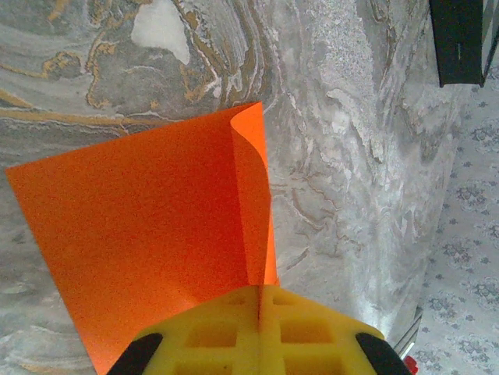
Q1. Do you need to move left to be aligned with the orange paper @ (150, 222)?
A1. yes

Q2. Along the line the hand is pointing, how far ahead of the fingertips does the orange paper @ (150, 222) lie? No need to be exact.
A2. ~2 cm

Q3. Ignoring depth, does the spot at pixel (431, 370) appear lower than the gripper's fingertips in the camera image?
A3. yes

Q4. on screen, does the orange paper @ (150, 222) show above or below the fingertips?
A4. above

